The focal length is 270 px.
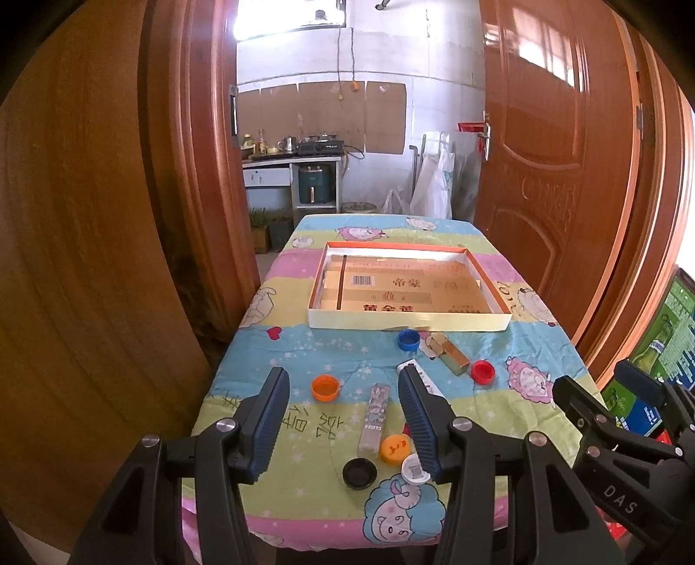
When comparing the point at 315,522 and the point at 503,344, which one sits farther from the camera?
the point at 503,344

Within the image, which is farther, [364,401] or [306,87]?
[306,87]

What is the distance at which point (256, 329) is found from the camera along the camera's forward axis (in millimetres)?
366

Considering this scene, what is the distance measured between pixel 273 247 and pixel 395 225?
60.85 inches

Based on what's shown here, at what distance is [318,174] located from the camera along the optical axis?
1.77 m

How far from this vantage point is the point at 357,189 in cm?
213.5

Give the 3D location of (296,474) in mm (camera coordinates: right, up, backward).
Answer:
(-44, -156, -206)

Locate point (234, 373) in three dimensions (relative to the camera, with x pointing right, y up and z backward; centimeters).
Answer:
(-13.5, -8.5, -30.0)

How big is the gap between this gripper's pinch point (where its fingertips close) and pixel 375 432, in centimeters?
13.2

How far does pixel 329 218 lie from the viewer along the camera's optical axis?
771 mm

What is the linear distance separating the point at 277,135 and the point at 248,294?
2120mm

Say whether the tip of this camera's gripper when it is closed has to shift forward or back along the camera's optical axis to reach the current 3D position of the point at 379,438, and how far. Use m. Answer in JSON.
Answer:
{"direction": "forward", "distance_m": 0.092}

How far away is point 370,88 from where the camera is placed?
1.66 metres

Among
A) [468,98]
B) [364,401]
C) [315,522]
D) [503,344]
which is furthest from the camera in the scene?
[468,98]

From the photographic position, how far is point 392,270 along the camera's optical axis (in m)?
0.49

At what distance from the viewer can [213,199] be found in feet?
0.98

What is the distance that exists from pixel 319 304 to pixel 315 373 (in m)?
0.13

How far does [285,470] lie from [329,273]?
34.2 cm

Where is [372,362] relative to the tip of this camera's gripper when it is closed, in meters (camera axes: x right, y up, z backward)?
(0.034, -0.038, -0.192)

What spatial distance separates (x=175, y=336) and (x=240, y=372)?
3.64 inches

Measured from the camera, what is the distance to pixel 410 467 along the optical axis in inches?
8.03

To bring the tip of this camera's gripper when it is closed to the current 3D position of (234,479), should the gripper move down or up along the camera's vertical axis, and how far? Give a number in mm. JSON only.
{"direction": "down", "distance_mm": 17}

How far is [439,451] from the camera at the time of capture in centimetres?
6.7

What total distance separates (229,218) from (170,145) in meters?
0.14

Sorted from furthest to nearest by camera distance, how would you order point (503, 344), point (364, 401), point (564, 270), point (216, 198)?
point (564, 270) → point (503, 344) → point (216, 198) → point (364, 401)

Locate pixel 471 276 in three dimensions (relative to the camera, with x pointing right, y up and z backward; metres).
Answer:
(0.246, 0.054, -0.478)
